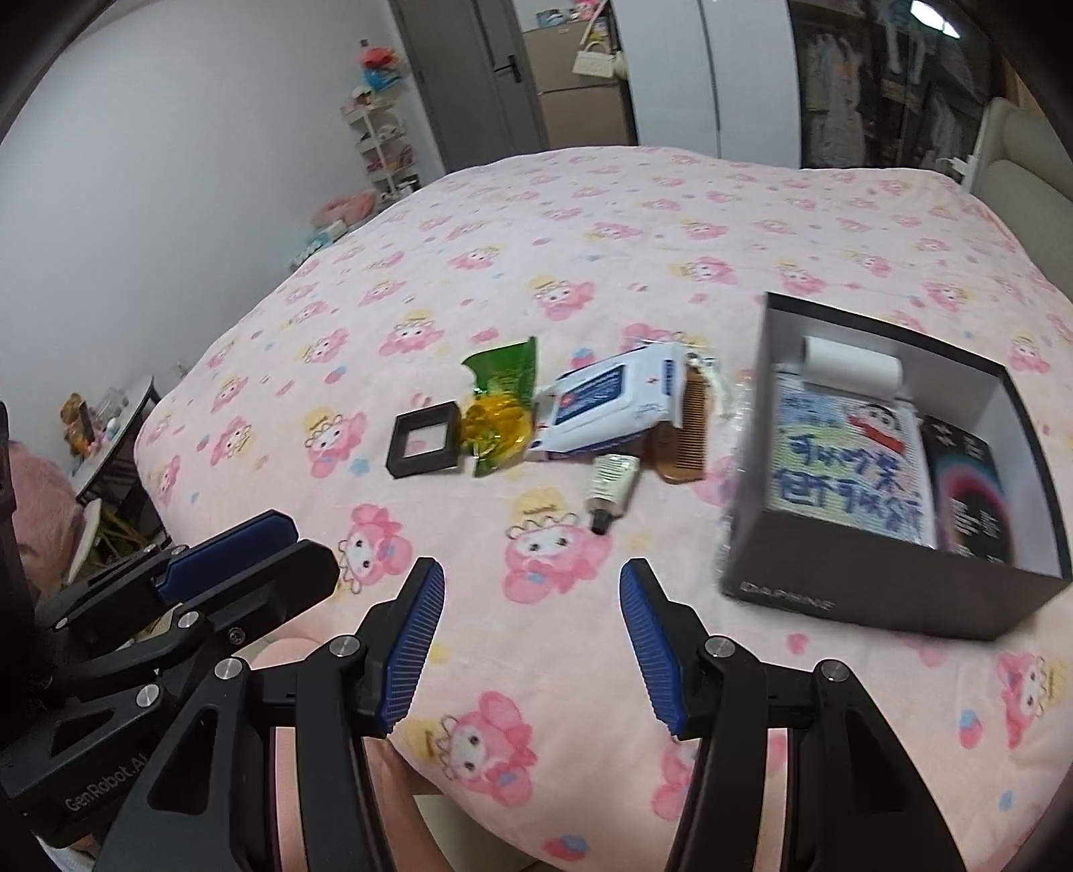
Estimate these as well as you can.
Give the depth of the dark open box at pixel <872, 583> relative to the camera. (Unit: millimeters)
It's 177 millimeters away.

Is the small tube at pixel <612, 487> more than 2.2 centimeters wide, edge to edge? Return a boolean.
true

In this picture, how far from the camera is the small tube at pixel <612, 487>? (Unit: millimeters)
Roughly 318 millimeters from the viewpoint.

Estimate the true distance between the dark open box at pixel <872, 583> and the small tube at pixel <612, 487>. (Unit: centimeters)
My estimate is 20.7 centimeters.

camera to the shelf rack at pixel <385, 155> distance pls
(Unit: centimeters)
The shelf rack at pixel <385, 155> sits about 189.1 centimeters away.

